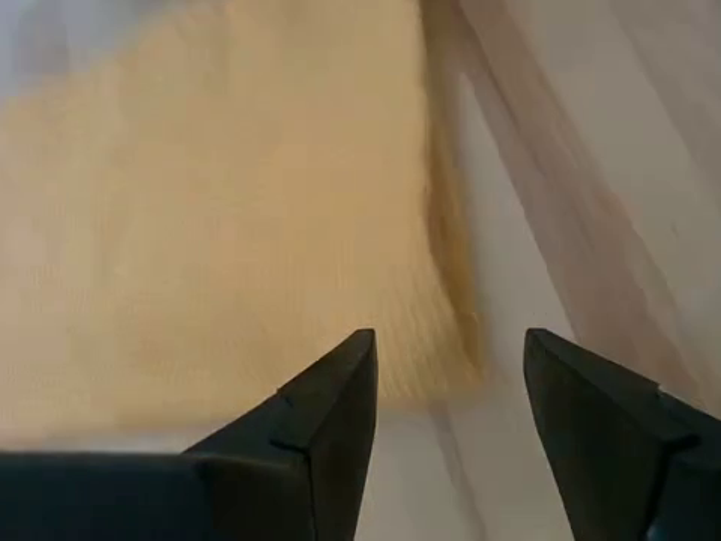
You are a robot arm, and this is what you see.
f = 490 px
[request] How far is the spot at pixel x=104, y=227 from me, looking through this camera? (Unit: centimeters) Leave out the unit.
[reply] 23.8
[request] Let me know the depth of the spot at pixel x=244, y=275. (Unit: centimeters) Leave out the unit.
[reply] 19.3
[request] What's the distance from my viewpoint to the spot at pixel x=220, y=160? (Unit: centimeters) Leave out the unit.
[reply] 21.1
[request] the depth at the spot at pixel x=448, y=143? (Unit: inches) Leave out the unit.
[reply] 6.5
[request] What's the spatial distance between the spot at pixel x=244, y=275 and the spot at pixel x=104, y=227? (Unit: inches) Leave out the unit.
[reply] 3.5
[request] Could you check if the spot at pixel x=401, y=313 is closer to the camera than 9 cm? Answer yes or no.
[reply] no
